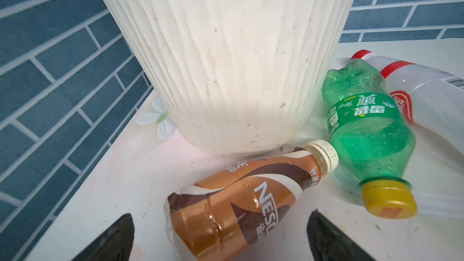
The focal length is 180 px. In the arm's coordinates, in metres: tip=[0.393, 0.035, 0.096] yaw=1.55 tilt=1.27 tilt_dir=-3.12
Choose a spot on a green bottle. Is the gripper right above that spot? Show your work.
Green bottle: pixel (372, 138)
Going straight down, the gripper lands at: (225, 239)
Gap right in the image ≈ 0.132 m
Gap up in the image ≈ 0.066 m
Image right, in the arm's axes = (cos(yaw), sin(yaw)) = (cos(1.55), sin(1.55)) = (0.021, 1.000)
Image up, in the arm's axes = (-sin(yaw), cos(yaw)) = (-1.000, 0.021)
Move = gap right × image right + gap up × image up = 0.132 × (0.021, 1.000) + 0.066 × (-1.000, 0.021) = (-0.063, 0.133) m
Goal = tip + move = (0.393, 0.035) + (-0.063, 0.133) = (0.330, 0.168) m
Length of the move = √((-0.063)² + 0.133²) = 0.147 m
Lined up (within 0.02 m)? 0.147 ≥ 0.02, so no
